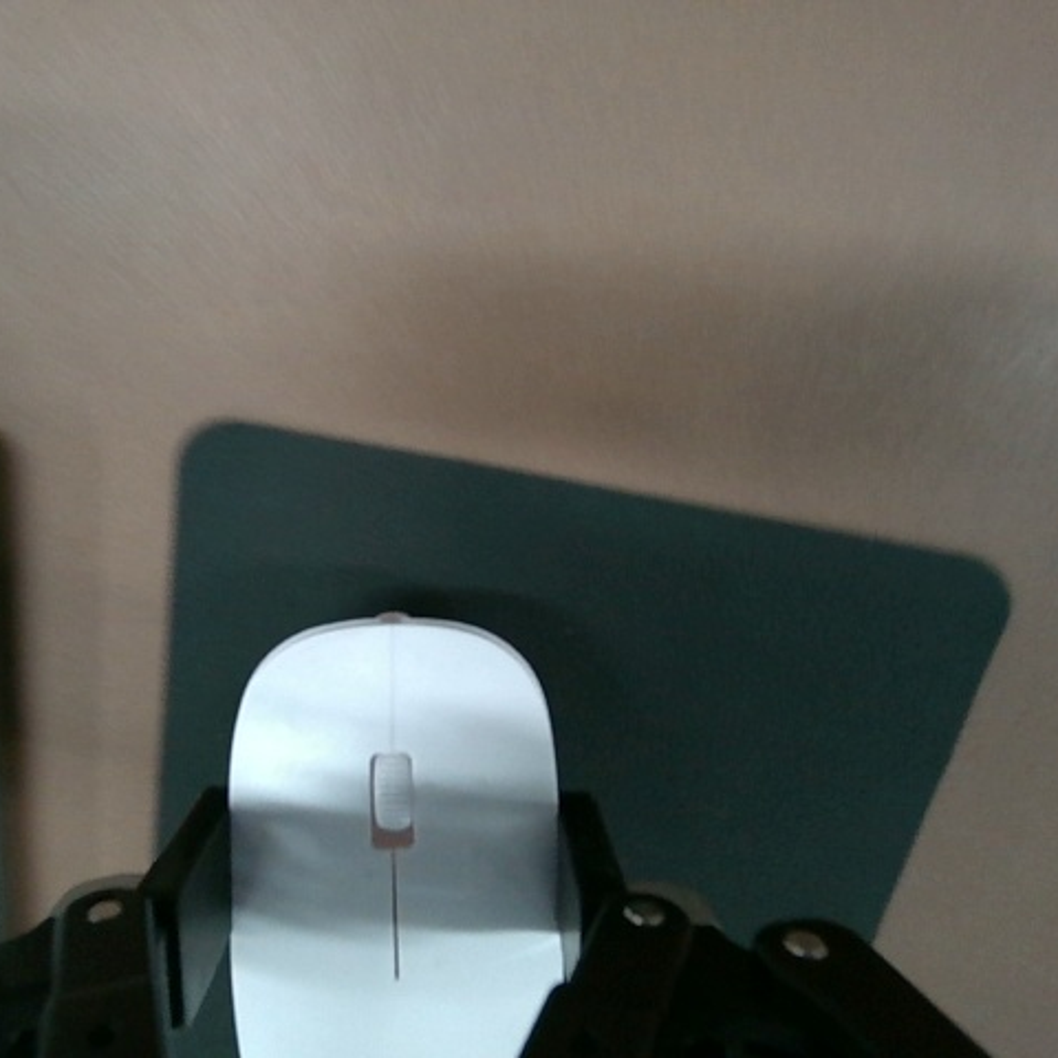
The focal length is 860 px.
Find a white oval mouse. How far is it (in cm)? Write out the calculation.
Position in the image: (391, 772)
Endpoints: (232, 839), (556, 835)
Size in pixels = √((556 - 232)² + (839 - 835)²) = 324 px
Physical size ≈ 5.5 cm
Depth = focal length · physical size / size in pixels = 860 · 5.5 / 324 = 14.6 cm
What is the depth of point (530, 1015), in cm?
14.7
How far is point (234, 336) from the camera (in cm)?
16.5
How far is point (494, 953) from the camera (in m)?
0.145
